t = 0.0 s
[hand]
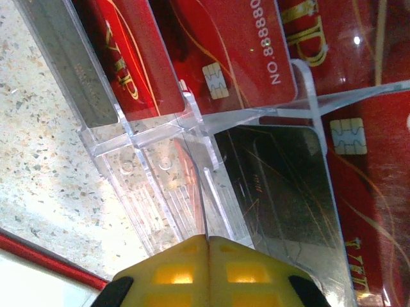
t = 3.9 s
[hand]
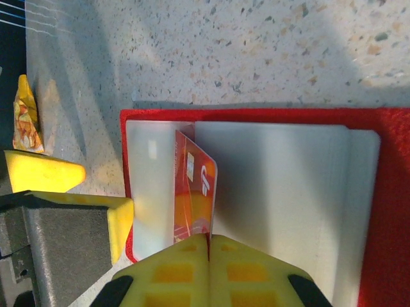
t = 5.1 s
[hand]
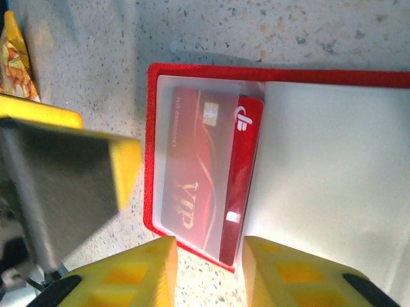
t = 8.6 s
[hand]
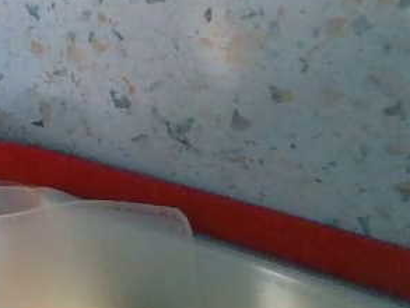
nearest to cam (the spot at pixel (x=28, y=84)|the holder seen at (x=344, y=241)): The holder seen at (x=344, y=241)
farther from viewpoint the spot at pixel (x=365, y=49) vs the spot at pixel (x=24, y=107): The spot at pixel (x=24, y=107)
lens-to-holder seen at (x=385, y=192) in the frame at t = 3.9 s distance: 7 cm
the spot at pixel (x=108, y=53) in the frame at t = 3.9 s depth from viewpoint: 21 cm
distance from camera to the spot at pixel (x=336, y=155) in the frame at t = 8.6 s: 8 cm
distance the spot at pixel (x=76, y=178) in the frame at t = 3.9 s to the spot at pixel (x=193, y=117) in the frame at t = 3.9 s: 16 cm
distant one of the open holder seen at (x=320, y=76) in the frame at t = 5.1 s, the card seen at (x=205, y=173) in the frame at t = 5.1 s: The card
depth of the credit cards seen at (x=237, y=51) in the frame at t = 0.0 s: 7 cm
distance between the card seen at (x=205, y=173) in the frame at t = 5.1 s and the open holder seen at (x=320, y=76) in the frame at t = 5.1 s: 7 cm
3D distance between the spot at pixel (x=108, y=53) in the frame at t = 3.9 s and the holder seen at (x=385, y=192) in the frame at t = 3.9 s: 21 cm
